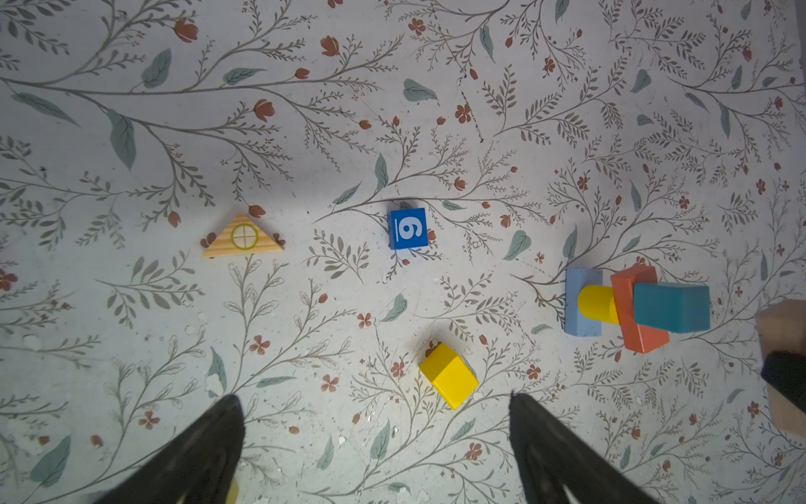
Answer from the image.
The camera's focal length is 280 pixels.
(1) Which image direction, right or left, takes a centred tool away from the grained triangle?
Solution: right
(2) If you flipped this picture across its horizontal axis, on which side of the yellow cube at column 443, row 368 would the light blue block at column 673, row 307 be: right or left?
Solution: right
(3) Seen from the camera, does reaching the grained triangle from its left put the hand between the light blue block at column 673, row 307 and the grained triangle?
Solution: no
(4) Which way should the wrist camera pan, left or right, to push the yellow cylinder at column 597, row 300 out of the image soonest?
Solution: left
